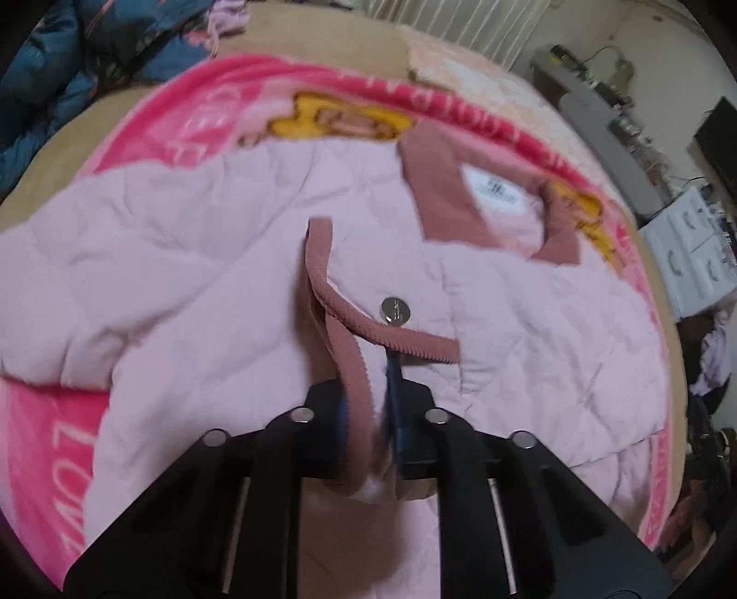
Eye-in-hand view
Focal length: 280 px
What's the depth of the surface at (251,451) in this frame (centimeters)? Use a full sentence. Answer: In camera coordinates, the surface at (251,451) has a depth of 6.6 centimeters.
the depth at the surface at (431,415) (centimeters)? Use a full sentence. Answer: Looking through the camera, the surface at (431,415) is about 7.7 centimeters away.
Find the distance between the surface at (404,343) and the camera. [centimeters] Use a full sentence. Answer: The surface at (404,343) is at a depth of 11.9 centimeters.
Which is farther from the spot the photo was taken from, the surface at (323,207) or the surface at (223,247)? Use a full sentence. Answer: Of the surface at (323,207) and the surface at (223,247), the one sitting further away is the surface at (323,207).
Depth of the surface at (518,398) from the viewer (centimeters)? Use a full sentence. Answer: The camera is separated from the surface at (518,398) by 12.8 centimeters.
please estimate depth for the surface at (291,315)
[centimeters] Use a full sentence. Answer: The z-distance from the camera to the surface at (291,315) is 15.2 centimeters.
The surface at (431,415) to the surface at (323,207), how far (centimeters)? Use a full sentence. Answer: The straight-line distance between the surface at (431,415) and the surface at (323,207) is 15.7 centimeters.
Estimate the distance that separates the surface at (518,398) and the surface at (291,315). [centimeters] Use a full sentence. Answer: Taking depth into account, the surface at (518,398) and the surface at (291,315) are 13.1 centimeters apart.
